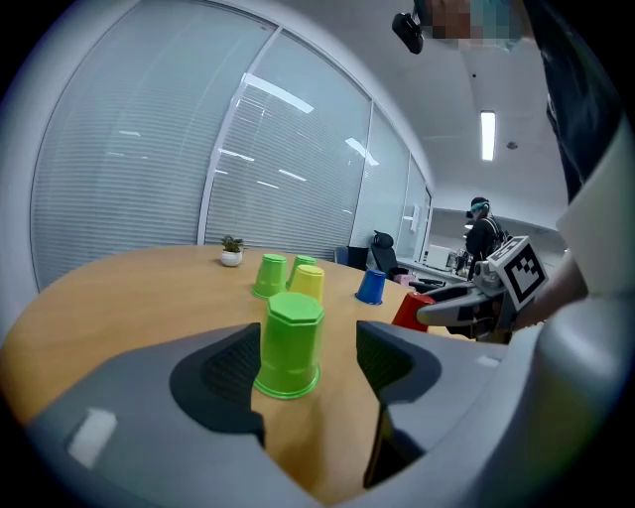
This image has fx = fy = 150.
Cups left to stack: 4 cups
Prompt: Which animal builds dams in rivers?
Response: Beavers build dams in rivers.

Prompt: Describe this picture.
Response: A gripper reaches toward colourful upside-down cups on a round wooden table in an office, with a second gripper at the right and a person in the background.

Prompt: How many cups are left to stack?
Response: There are 4 cups left to stack.

Prompt: What depth would a depth sensor at the camera report for the spot at (187, 210) (centimeters)?
Response: 55.1 cm

Prompt: Report the depth value at the green cup at pixel (289, 343). Measure in centimeters.
Response: 9.6 cm

Prompt: Would you say the spot at (442, 195) or the spot at (352, 208) is farther from the camera?
Response: the spot at (442, 195)

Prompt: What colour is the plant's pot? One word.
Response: White

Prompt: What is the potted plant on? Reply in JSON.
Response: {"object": "potted plant", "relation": "on", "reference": "table"}

